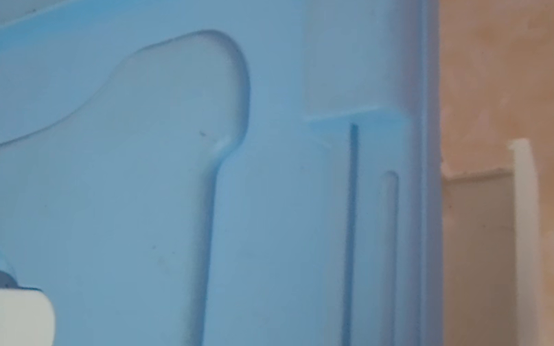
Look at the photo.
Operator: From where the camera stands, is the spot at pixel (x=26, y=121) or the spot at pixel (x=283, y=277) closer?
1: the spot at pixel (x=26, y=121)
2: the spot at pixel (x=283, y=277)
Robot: 2
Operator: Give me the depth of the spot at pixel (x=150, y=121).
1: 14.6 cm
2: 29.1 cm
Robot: 1
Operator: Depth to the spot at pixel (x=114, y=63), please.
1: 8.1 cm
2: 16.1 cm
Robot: 2
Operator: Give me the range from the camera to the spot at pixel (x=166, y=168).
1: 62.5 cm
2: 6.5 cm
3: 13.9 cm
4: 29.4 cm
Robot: 3
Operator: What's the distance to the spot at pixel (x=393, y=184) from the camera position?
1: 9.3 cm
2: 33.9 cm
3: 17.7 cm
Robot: 1
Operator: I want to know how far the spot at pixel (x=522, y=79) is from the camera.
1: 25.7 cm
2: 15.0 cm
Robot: 1
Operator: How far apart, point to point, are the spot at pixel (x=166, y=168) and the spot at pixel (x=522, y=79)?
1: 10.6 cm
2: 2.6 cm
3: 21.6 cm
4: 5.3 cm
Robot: 3
